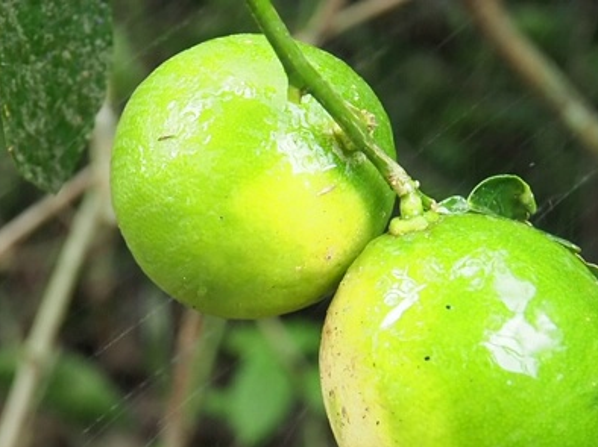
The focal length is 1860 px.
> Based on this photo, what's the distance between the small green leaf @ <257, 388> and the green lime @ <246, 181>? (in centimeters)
21.9 centimeters
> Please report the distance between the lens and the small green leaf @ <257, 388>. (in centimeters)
51.4 centimeters
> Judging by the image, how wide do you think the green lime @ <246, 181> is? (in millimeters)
47 millimeters
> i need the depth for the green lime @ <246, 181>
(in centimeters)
29.9 centimeters
